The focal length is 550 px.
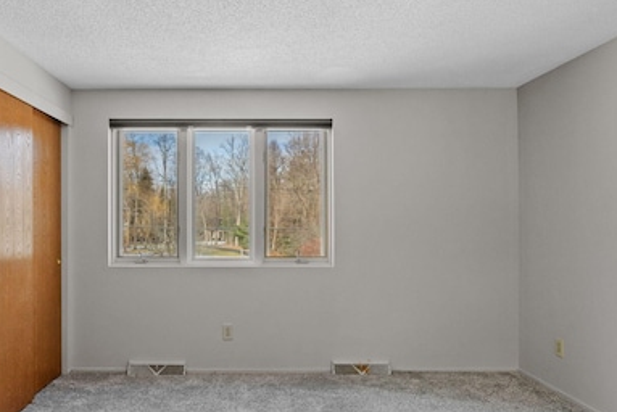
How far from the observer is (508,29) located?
3.43 metres

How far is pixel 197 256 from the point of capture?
4.70m

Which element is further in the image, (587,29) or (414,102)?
(414,102)

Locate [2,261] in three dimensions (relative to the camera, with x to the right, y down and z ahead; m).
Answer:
(-1.94, 0.35, 3.26)

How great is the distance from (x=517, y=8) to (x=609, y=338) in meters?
2.14

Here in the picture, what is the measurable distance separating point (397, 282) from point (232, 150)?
1829mm

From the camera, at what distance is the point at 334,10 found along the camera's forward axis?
300cm

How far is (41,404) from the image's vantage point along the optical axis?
3.56m

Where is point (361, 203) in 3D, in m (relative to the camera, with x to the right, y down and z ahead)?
(0.44, -0.01, 4.76)

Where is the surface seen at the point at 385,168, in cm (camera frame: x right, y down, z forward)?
(65, -32, 480)

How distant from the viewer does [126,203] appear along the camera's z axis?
4689 millimetres

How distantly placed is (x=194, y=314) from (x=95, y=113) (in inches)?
75.6

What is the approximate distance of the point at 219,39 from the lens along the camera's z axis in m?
3.38

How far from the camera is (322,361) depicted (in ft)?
15.3

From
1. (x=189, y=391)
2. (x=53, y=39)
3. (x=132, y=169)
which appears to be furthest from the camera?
(x=132, y=169)

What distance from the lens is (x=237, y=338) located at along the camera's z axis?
4.58 metres

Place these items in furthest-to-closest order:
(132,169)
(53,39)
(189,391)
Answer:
(132,169) → (189,391) → (53,39)

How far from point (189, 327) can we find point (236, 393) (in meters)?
0.83

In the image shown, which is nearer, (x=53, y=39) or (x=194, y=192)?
(x=53, y=39)

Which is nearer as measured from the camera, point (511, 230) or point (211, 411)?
point (211, 411)

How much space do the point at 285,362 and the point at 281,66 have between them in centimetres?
243

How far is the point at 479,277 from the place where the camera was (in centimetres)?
482

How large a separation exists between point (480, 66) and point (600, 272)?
1653 millimetres
